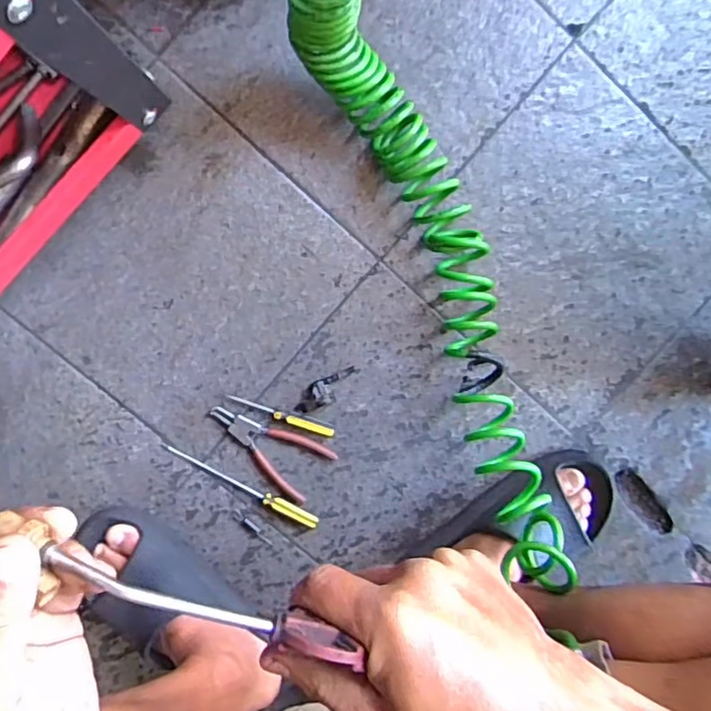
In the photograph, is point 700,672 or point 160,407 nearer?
point 700,672

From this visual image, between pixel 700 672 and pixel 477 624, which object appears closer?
pixel 477 624

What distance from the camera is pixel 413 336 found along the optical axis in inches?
26.31

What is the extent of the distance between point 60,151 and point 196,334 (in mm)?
213

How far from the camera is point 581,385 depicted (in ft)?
2.243

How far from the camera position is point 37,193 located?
1.787 feet

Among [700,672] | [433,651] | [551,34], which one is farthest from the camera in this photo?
[551,34]

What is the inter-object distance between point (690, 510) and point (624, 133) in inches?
16.85

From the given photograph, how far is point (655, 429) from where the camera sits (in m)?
0.696

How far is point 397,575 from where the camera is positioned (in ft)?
0.924

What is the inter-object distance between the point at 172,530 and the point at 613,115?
640 millimetres

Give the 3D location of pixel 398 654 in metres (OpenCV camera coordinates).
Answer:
(0.018, 0.123, 0.256)

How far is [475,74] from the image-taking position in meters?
0.633

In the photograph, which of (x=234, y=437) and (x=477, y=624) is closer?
(x=477, y=624)

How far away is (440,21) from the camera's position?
626mm

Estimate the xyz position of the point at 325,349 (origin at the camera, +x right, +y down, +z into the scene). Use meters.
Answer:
(-0.032, -0.006, 0.667)

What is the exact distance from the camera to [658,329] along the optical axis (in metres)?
0.677

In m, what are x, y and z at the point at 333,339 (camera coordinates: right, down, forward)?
(-0.024, -0.017, 0.666)

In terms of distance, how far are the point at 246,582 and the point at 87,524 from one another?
18.2 cm

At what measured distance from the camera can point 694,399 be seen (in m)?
0.691

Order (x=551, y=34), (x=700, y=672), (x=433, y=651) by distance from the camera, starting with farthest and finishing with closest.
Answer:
1. (x=551, y=34)
2. (x=700, y=672)
3. (x=433, y=651)

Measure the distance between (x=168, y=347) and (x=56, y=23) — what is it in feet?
1.161

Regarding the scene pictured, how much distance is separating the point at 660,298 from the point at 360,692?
56.2 centimetres
